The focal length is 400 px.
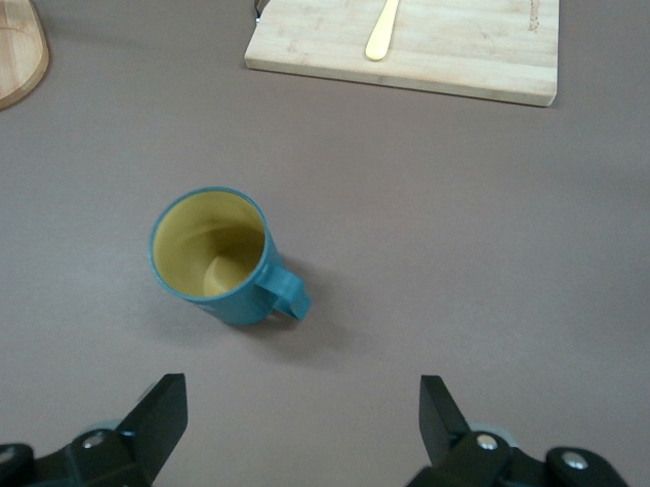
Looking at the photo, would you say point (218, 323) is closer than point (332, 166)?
Yes

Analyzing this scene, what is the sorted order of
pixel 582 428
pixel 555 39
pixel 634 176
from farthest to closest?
pixel 555 39, pixel 634 176, pixel 582 428

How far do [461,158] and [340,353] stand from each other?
8.70 inches

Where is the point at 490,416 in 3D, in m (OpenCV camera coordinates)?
(0.126, 0.132, 0.297)

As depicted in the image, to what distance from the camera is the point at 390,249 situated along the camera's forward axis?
1.171ft

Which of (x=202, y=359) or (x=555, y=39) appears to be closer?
(x=202, y=359)

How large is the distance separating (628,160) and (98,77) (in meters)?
0.575

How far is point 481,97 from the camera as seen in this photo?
41.3 cm

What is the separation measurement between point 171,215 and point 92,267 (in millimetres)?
148

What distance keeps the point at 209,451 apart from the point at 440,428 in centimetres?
24.3

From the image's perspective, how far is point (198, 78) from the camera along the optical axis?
45.5 cm

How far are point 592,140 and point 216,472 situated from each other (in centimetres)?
44.9

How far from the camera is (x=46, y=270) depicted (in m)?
0.373

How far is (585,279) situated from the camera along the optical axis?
0.334 metres

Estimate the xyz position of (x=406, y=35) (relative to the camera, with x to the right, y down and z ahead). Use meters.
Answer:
(0.089, -0.228, 0.434)

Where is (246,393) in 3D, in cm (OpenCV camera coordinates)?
(-6.3, 12.0, 31.7)

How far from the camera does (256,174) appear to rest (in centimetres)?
39.8

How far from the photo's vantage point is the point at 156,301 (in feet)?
1.158

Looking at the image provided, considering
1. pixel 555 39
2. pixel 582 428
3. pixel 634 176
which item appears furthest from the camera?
pixel 555 39

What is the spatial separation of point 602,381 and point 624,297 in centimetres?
7.5

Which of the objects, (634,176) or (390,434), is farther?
(634,176)

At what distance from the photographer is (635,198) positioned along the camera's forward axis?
36.0cm

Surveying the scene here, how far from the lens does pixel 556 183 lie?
1.219 feet
